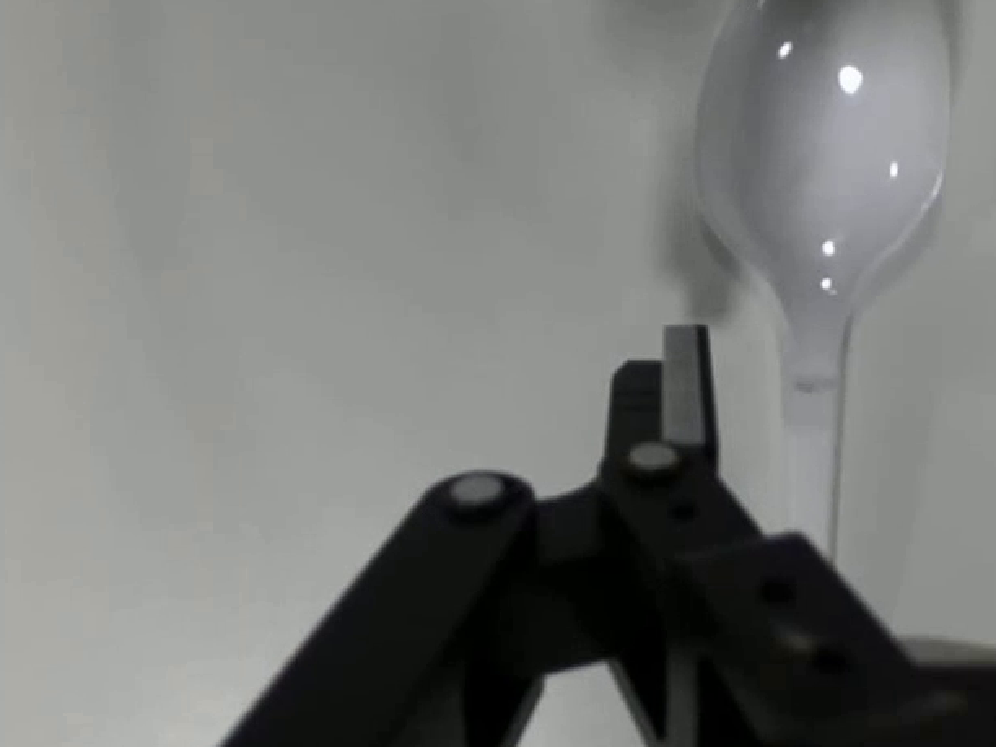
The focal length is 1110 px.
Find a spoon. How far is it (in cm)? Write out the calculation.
Position in the image: (822, 145)
Edge pixels: (695, 207), (916, 252)
Apparent size = sqrt((916 - 695)**2 + (252 - 207)**2) = 226 px
Real size ~ 3.4 cm
Depth = focal length * real size / apparent size = 1110 * 3.4 / 226 = 16.7 cm
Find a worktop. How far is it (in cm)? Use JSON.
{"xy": [129, 327], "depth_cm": 17.1}
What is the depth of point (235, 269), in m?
0.169
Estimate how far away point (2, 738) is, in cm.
19.0
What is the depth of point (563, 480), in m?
0.182
